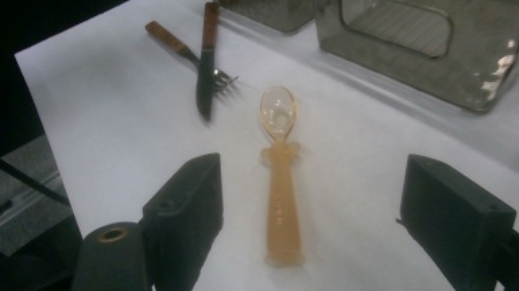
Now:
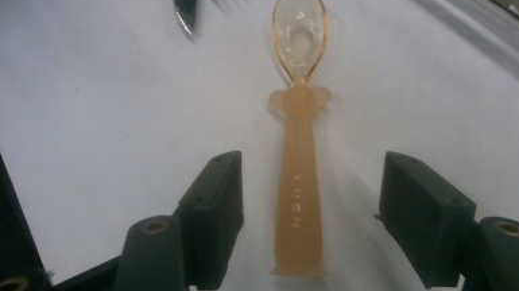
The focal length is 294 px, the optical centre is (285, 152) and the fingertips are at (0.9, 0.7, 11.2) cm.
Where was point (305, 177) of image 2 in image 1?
[285, 195]
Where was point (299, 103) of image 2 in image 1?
[279, 153]
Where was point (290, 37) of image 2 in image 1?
[273, 116]
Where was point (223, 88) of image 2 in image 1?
[228, 152]
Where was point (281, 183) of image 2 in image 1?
[269, 204]
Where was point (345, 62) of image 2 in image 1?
[310, 127]
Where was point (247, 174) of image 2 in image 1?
[246, 205]
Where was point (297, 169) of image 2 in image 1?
[279, 191]
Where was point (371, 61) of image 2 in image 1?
[327, 124]
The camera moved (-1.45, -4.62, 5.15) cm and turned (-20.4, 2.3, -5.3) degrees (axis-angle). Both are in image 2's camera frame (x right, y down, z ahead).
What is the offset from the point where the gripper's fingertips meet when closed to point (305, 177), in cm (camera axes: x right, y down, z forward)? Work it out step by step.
Same point in image 1: (285, 195)
Lens distortion: small
Without the rotation = (285, 195) rotated by (20.4, -2.3, 5.3) degrees = (274, 88)
Disparity in y = 88 - 177 = -89 px
Pixels from centre = 88 - 152 = -64 px
Depth = (focal length * move down - pixels from centre * move ahead) / disparity = (294 * (-4.62) - (-64) * 5.15) / (-89) = (-1358.28 - (-329.6)) / (-89) = -1028.68 / (-89) = 11.6 cm
Right of the camera = (x - centre x) * depth / focal length = (305 - 285) * 11.6 / 294 = 0.8 cm
Down from the camera = (y - centre y) * depth / focal length = (177 - 152) * 11.6 / 294 = 1.0 cm
From the fingertips = (right, down, depth) - fingertips = (0.8, 1.0, 11.6) - (0.9, 0.7, 11.2) = (-0.1, 0.3, 0.4) cm
Between the fingers? yes
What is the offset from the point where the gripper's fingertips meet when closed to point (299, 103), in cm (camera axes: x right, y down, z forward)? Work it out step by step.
Same point in image 1: (279, 153)
Lens distortion: small
Without the rotation = (279, 153) rotated by (20.4, -2.3, 5.3) degrees = (271, 43)
Disparity in y = 43 - 103 = -60 px
Pixels from centre = 43 - 152 = -109 px
Depth = (focal length * move down - pixels from centre * move ahead) / disparity = (294 * (-4.62) - (-109) * 5.15) / (-60) = (-1358.28 - (-561.35)) / (-60) = -796.93 / (-60) = 13.3 cm
Right of the camera = (x - centre x) * depth / focal length = (299 - 285) * 13.3 / 294 = 0.6 cm
Down from the camera = (y - centre y) * depth / focal length = (103 - 152) * 13.3 / 294 = -2.2 cm
From the fingertips = (right, down, depth) - fingertips = (0.6, -2.2, 13.3) - (0.9, 0.7, 11.2) = (-0.3, -2.9, 2.1) cm
Between the fingers? no
